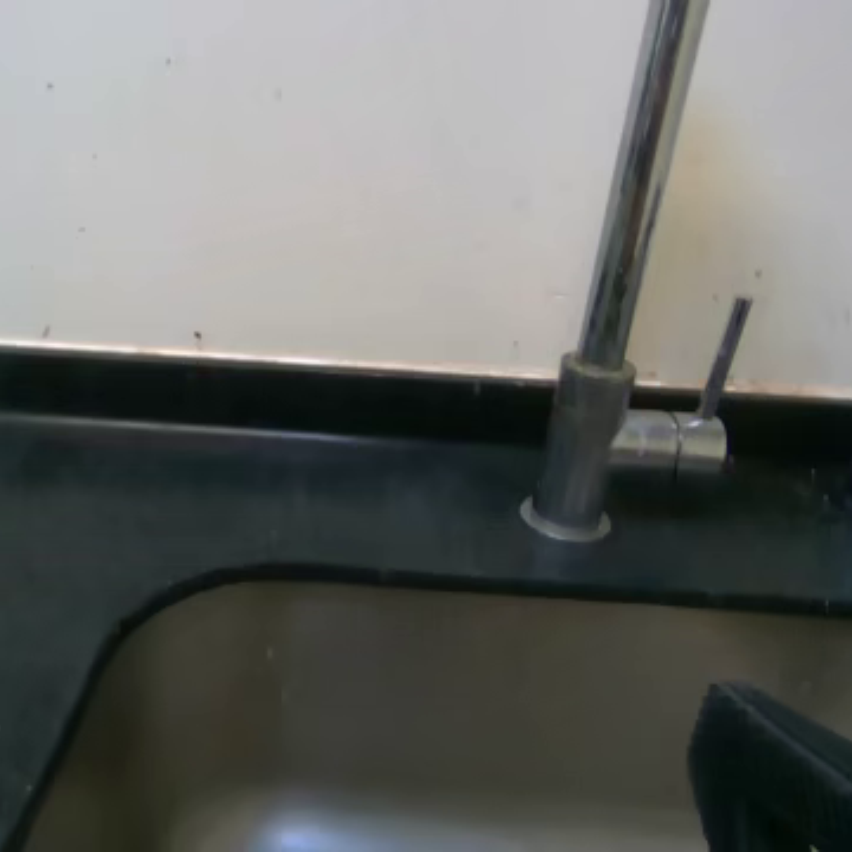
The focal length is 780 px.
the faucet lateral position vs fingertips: 14.3 cm to the right
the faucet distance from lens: 39.4 cm
